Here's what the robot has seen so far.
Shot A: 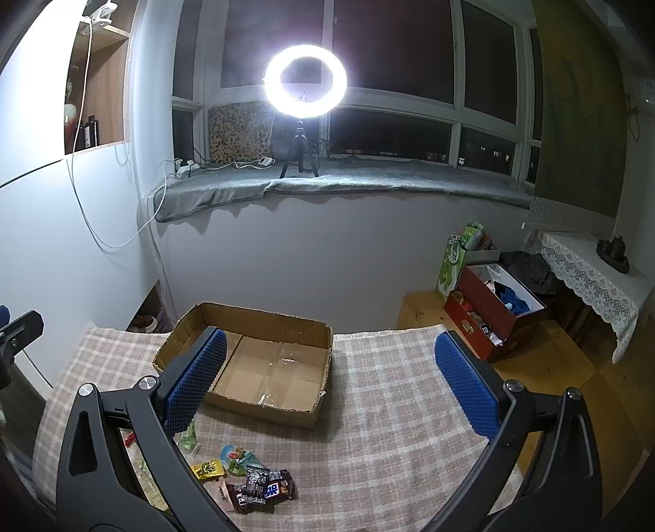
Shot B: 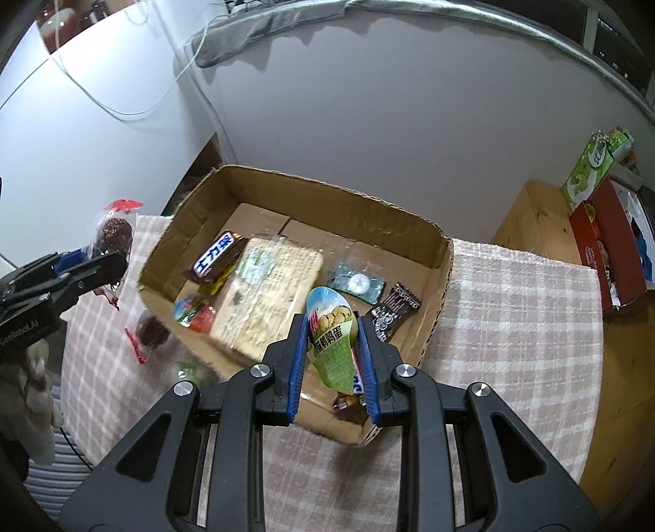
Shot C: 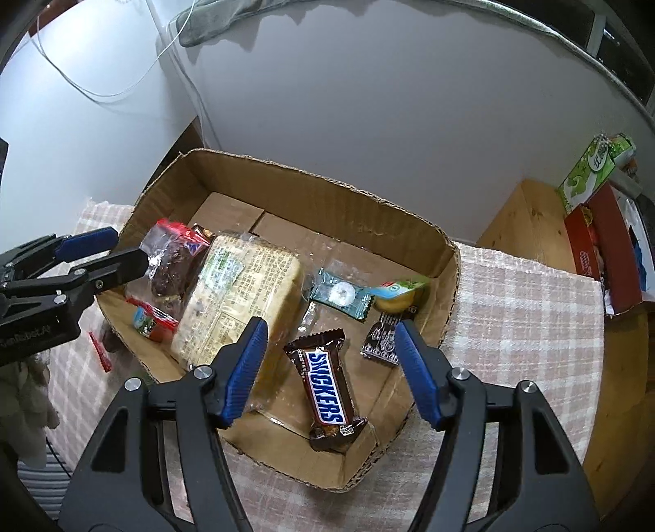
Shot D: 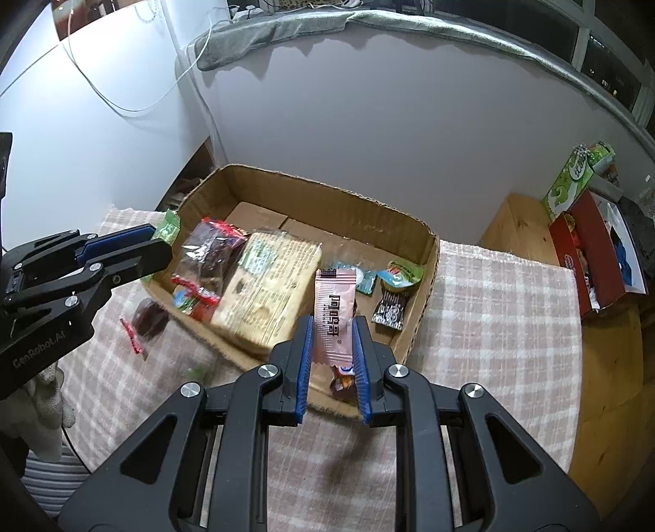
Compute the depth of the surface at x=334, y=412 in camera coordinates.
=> 13.9 centimetres
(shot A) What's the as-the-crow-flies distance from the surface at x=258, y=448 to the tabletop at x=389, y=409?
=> 19.4 centimetres
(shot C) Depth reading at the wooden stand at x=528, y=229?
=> 50.0 centimetres
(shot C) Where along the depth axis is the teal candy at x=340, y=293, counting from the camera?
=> 18.3 centimetres
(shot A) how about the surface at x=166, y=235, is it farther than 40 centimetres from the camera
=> yes
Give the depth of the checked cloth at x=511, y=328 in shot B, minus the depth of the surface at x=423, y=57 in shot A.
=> -95.9 centimetres
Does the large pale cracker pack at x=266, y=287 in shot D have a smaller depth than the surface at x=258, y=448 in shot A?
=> yes
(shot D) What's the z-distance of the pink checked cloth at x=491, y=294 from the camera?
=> 22.9 centimetres
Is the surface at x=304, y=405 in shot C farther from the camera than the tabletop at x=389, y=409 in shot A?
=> no
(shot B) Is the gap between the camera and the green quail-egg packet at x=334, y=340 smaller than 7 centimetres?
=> no
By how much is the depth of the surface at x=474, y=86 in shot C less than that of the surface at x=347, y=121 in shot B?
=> 20.2 centimetres
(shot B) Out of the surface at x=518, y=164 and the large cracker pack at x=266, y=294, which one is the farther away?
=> the surface at x=518, y=164
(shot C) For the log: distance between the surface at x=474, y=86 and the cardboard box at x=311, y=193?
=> 48.3 centimetres
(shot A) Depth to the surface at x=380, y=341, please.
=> 43.9 centimetres
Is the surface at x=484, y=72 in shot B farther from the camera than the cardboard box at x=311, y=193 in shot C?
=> yes
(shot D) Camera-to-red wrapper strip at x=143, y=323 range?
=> 21.7 centimetres
